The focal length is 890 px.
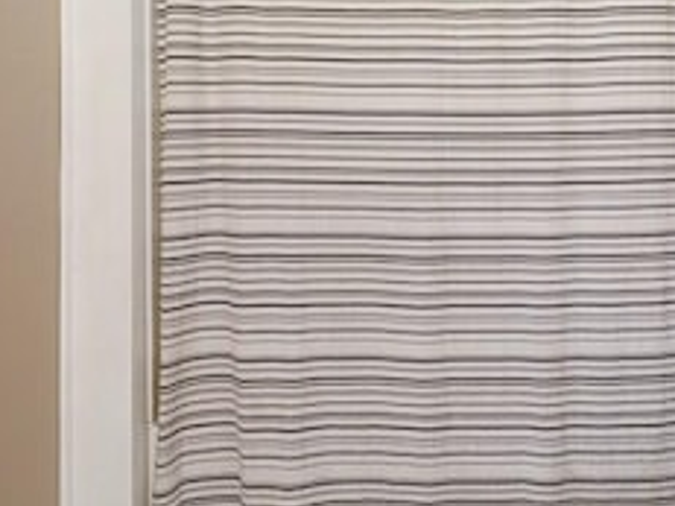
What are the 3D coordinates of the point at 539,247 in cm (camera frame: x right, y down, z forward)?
(40, -1, 173)

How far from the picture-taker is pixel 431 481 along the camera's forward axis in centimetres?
184

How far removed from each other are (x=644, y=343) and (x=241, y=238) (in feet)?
2.69

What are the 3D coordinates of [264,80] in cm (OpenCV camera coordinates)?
(-14, -34, 177)

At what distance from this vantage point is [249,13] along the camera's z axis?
5.79 ft

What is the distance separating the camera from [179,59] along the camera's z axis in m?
1.81

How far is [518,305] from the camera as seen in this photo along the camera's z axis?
1754 millimetres

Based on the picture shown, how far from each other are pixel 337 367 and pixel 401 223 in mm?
312

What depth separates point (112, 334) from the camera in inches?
72.8

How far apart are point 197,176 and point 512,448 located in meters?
0.82

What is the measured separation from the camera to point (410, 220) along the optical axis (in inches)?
69.3

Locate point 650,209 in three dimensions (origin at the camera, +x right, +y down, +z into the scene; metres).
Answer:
(0.61, -0.09, 1.67)

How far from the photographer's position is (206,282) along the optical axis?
6.07 feet

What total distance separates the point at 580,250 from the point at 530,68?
1.21ft

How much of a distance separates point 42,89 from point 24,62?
0.24 ft

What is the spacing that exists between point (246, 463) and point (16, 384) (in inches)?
18.1

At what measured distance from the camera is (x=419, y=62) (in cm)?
172

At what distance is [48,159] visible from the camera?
5.77ft
